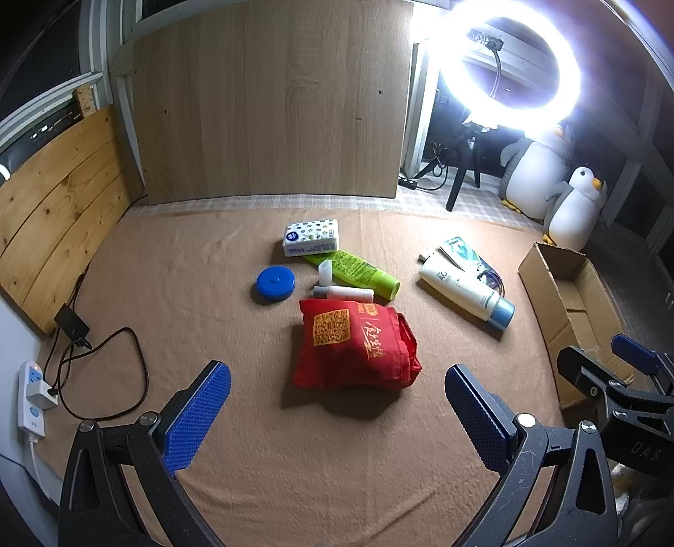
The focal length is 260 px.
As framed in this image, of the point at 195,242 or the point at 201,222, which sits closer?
the point at 195,242

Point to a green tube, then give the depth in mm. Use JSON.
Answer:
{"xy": [358, 271], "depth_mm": 340}

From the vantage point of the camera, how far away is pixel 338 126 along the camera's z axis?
1.307ft

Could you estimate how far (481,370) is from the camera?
10.51 inches

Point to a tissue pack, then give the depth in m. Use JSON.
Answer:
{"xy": [310, 237], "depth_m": 0.347}

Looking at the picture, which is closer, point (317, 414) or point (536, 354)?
point (317, 414)

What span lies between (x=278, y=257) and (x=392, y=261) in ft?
0.548

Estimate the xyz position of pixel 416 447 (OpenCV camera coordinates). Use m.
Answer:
(0.078, 0.161, 0.214)

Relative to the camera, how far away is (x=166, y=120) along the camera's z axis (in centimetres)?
35.4

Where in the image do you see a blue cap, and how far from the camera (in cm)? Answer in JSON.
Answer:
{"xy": [501, 314], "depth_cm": 29.0}

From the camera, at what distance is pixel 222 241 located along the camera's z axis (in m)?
0.389

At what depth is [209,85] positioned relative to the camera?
32.4 cm

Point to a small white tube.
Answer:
[343, 293]

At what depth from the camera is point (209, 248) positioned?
37.7cm

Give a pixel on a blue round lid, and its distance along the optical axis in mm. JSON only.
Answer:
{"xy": [274, 284], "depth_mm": 322}

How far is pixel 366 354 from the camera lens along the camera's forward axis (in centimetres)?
23.1

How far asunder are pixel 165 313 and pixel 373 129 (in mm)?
448

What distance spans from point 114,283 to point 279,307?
0.313 meters

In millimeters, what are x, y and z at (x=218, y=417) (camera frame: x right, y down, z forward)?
(-124, 136, 224)

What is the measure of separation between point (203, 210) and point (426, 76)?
1.697ft

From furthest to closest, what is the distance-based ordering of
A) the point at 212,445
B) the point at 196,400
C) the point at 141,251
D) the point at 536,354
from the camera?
1. the point at 141,251
2. the point at 536,354
3. the point at 212,445
4. the point at 196,400

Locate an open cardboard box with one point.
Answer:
(568, 303)

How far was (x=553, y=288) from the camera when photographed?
0.275 m
